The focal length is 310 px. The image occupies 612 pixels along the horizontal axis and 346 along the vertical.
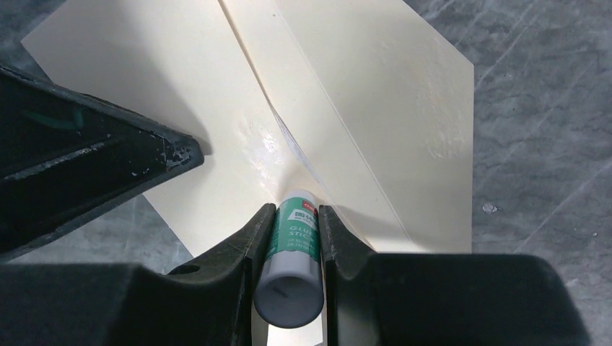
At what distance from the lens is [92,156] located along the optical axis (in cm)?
11.9

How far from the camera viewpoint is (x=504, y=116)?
14.2 centimetres

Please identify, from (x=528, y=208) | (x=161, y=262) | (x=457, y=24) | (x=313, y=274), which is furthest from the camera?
(x=161, y=262)

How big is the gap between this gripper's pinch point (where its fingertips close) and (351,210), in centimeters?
3.0

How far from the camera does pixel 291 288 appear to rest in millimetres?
88

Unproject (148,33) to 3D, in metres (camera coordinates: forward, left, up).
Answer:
(0.141, 0.074, 0.063)

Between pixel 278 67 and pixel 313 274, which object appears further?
pixel 278 67

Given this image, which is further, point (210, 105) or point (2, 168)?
point (210, 105)

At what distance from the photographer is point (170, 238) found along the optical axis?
0.582ft

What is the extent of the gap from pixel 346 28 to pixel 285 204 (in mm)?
81

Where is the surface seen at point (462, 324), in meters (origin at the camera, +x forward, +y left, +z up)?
(0.029, -0.014, -0.014)

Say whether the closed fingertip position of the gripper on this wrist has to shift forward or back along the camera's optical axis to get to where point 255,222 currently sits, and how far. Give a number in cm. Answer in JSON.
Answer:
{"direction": "back", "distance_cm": 3.3}

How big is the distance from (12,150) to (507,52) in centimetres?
19.2

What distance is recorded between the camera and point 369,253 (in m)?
0.086

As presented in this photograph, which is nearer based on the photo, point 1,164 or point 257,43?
point 1,164

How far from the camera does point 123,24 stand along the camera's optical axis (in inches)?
5.55

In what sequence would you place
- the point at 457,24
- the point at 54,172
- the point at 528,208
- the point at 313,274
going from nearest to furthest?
the point at 313,274 < the point at 54,172 < the point at 457,24 < the point at 528,208

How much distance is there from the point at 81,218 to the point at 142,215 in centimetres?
6.0

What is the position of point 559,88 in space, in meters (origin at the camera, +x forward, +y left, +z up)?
(0.137, -0.110, 0.037)

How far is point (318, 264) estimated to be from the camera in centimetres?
9.9

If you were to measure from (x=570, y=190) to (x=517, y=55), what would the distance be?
73 mm

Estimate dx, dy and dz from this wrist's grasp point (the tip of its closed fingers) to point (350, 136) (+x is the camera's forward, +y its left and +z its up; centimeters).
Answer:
(0.1, -2.4, 3.5)

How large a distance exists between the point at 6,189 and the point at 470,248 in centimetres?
19.8

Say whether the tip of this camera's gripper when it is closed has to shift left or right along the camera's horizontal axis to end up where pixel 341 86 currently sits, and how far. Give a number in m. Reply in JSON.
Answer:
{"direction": "right", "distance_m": 0.019}

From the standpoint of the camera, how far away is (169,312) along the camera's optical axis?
45mm

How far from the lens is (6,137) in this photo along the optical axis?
102 mm

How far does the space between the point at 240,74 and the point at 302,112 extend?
0.033m
